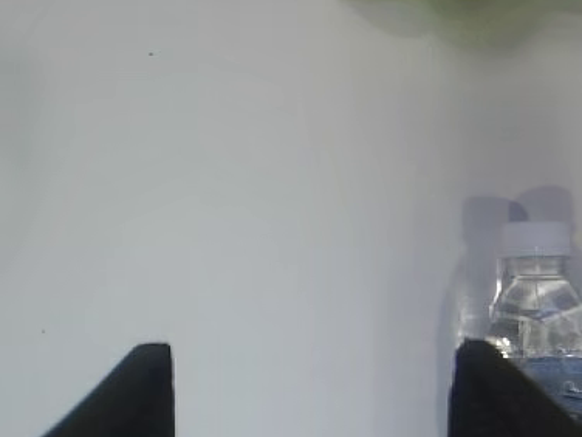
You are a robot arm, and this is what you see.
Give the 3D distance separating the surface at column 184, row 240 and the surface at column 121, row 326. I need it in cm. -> 5.7
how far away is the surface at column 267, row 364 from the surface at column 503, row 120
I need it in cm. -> 18.6
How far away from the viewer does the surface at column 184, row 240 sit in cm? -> 41.8
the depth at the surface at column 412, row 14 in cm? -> 42.3
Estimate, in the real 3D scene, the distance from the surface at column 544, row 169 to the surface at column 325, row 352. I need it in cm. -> 15.5
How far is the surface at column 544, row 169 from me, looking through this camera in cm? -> 41.5
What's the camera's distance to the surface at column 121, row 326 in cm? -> 41.6
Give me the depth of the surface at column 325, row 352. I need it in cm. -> 41.1
